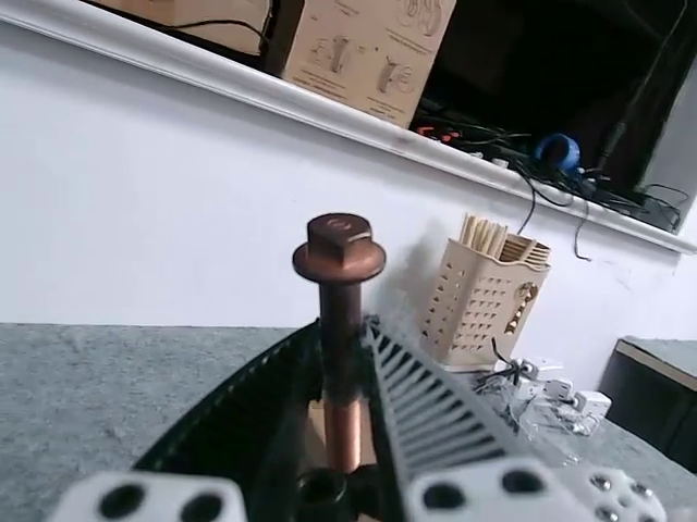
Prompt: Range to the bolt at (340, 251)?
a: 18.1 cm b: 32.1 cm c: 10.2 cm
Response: c

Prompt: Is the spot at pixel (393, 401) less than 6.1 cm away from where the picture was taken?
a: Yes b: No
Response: b

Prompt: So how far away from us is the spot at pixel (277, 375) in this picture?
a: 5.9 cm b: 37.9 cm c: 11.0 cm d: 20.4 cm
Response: c

